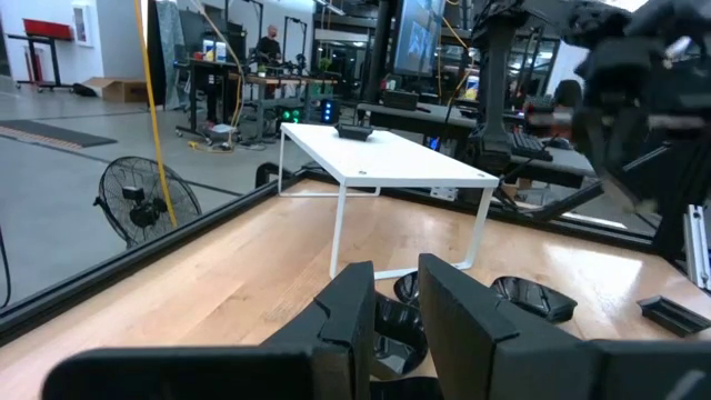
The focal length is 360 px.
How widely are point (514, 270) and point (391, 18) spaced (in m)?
0.913

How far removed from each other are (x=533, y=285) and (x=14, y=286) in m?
2.098

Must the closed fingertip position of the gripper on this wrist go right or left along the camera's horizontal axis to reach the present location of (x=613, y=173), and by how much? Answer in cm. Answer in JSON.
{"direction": "right", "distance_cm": 27.1}

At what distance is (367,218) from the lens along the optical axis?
2.108 ft

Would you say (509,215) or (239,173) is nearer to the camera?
(509,215)

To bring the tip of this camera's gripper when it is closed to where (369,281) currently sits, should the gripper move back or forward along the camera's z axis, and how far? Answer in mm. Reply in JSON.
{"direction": "back", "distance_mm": 24}

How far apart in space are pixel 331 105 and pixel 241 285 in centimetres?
425.9

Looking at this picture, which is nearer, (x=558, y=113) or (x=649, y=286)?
(x=558, y=113)

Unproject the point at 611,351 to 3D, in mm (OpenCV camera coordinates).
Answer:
(25, 15, 35)

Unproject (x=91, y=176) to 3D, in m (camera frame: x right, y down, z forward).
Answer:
(-2.142, -0.223, 2.858)

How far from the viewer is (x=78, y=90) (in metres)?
5.121

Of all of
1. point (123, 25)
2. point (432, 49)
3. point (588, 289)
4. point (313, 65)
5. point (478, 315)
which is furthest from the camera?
point (123, 25)

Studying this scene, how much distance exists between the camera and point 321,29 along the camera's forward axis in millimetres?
4347

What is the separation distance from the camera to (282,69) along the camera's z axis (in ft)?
13.317

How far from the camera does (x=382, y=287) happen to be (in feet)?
1.447

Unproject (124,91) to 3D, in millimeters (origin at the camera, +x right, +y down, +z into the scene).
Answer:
(-3418, -1643, 5215)

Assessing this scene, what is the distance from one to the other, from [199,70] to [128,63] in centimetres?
222.4

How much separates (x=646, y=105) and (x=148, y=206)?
71.90 inches

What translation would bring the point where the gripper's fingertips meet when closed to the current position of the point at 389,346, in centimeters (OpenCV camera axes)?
(1.8, 11.0, 21.6)

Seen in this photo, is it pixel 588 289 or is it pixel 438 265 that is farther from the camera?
pixel 588 289

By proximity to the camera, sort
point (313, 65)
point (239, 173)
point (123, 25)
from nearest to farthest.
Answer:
point (239, 173), point (313, 65), point (123, 25)

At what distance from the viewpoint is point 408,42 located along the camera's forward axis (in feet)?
3.810

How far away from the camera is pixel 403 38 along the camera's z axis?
1135 millimetres

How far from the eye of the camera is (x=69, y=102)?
5217 mm

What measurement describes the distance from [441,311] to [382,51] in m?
1.186

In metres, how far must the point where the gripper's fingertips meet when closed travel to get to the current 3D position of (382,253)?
0.420

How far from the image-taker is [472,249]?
500mm
